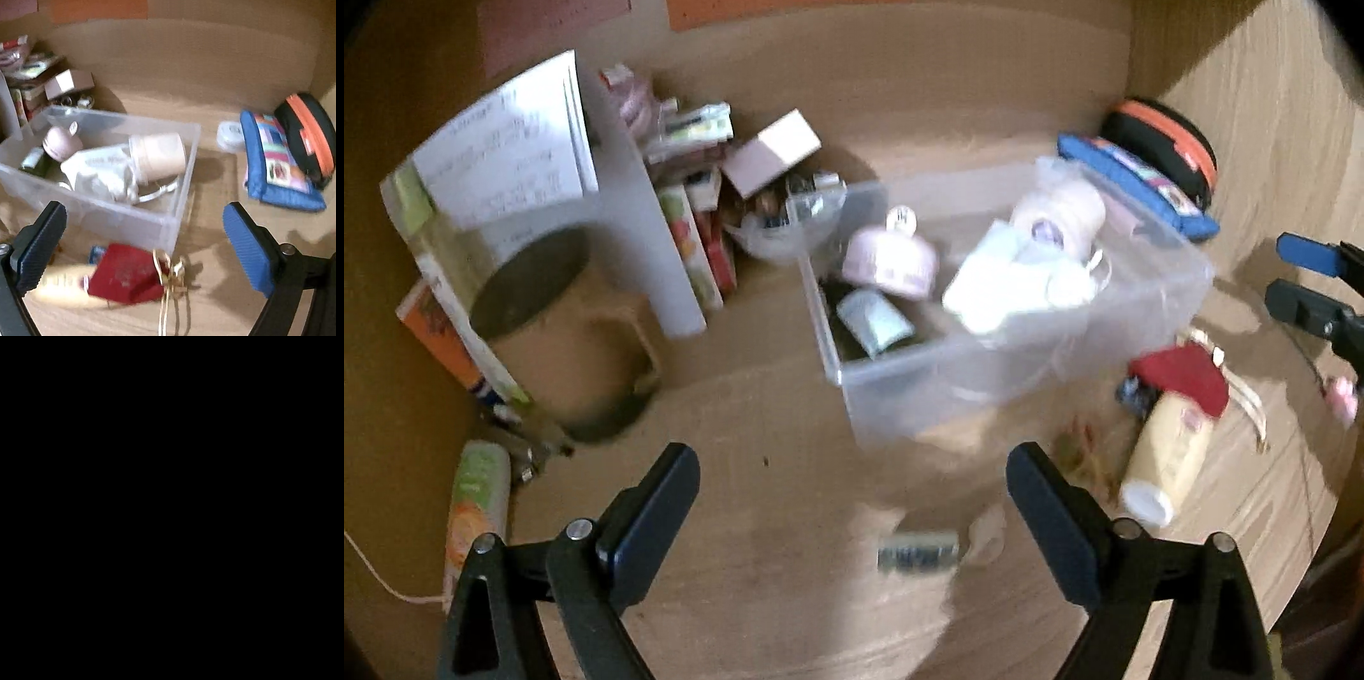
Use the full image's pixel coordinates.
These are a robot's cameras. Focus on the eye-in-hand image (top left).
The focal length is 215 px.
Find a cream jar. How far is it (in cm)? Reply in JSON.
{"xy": [159, 155], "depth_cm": 25.8}
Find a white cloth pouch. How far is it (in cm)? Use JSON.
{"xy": [102, 176], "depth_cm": 24.9}
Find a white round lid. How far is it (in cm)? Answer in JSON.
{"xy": [230, 131], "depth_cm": 36.5}
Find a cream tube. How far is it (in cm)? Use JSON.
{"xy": [63, 291], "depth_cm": 15.4}
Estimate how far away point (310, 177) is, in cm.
21.2
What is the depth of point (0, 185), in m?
0.289
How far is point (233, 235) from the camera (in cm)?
9.2
